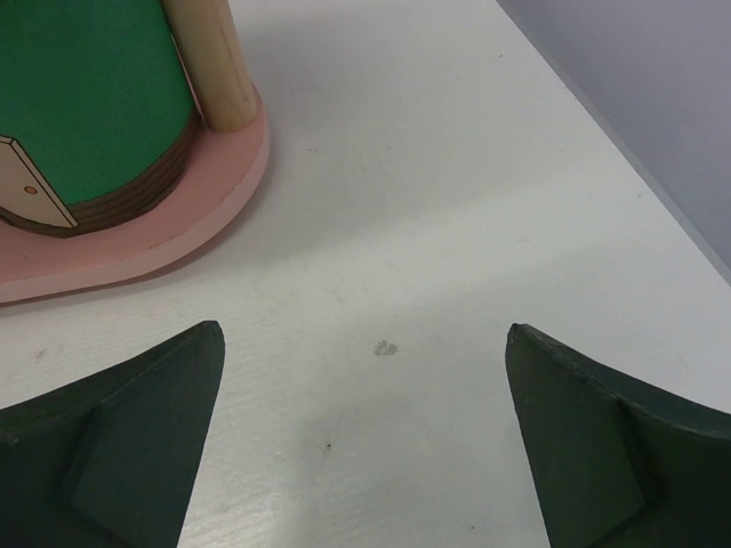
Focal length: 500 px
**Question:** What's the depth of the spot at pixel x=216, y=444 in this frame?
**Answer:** 21.9 cm.

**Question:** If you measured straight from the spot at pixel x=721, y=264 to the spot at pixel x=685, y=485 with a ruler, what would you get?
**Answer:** 27.5 cm.

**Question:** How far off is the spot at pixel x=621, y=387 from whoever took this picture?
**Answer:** 9.2 cm.

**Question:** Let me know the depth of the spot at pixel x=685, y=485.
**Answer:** 6.4 cm.

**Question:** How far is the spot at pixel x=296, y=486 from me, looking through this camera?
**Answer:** 20.8 cm.

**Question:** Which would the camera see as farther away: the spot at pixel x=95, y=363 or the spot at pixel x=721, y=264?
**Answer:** The spot at pixel x=721, y=264.

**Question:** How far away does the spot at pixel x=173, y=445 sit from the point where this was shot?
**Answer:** 11.1 cm.

